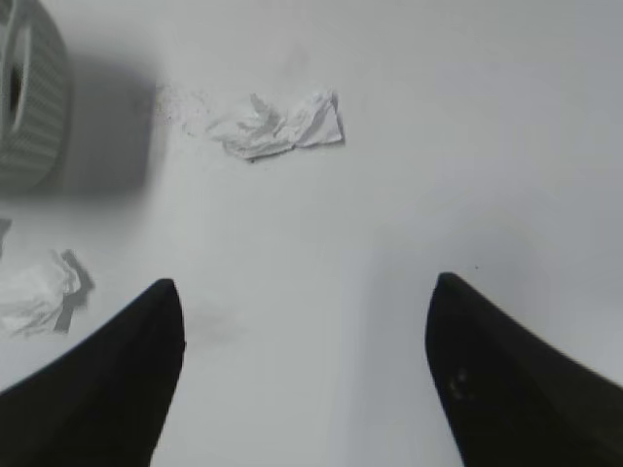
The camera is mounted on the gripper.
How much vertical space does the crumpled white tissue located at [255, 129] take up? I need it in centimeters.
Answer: In this pose, the height of the crumpled white tissue located at [255, 129] is 4.0 centimeters.
